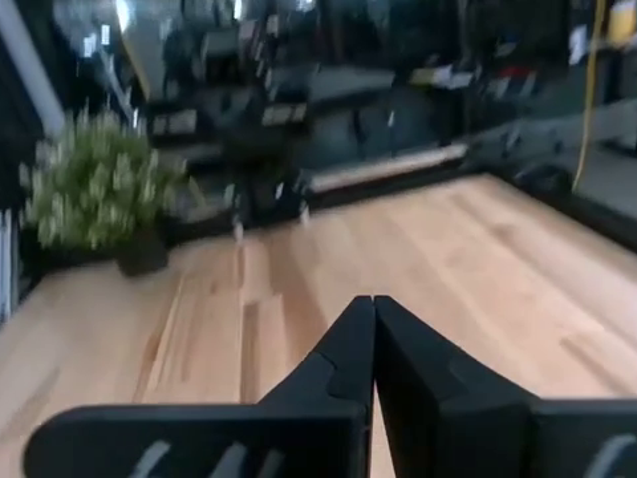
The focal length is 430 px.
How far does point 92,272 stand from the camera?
0.645 m

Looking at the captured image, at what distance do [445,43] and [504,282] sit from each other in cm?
283.7

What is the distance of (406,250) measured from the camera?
51.8 centimetres

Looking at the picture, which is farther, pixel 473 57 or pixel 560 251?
pixel 473 57

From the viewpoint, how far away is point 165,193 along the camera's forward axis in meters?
0.549

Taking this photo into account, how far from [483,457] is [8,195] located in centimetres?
72.0

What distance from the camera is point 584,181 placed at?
102.54 inches

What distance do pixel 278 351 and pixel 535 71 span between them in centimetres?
237.8

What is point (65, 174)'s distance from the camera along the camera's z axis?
49.8 cm

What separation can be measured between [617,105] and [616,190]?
1.309m

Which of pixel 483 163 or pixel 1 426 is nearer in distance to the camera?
pixel 1 426

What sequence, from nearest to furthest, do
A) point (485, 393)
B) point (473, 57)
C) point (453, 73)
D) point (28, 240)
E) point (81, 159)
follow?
point (485, 393)
point (81, 159)
point (28, 240)
point (473, 57)
point (453, 73)

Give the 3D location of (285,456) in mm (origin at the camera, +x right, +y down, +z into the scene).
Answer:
(-3, 18, 36)

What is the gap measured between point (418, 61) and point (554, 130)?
1199mm

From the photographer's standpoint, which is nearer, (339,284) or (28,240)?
(339,284)

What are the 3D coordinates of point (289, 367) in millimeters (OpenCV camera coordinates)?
(-24, 111, 373)

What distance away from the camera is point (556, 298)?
38.5cm

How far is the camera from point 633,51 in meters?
2.460

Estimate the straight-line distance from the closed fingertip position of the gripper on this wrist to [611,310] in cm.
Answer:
34.6

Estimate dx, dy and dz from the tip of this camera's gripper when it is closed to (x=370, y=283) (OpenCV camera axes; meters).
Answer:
(0.043, 0.030, 0.361)

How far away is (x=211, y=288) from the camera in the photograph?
529 millimetres

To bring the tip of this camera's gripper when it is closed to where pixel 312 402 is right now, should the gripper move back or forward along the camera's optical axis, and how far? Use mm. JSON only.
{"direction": "back", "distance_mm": 51}

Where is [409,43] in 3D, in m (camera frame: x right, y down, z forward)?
(0.609, -1.307, 2.849)

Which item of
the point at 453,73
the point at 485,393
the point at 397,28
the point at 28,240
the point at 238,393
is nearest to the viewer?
the point at 485,393

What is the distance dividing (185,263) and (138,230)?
8.0 cm

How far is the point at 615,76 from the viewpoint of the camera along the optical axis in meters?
3.260

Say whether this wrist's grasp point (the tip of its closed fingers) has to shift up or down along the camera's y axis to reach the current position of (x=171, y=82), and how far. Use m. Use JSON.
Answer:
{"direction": "up", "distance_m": 0.198}
